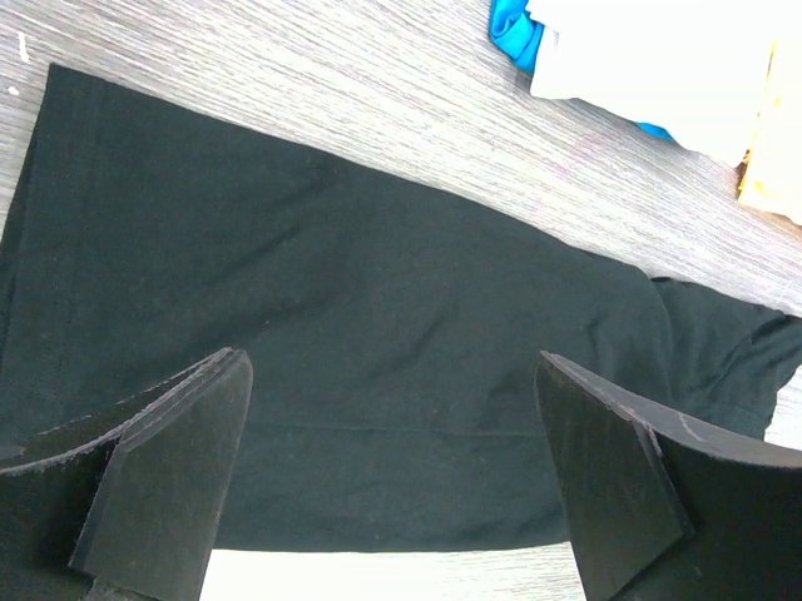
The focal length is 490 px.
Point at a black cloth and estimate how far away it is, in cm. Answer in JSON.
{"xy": [394, 307], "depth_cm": 27.8}
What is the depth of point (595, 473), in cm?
10.5
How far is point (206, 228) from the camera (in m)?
0.228
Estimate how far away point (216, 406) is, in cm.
12.2
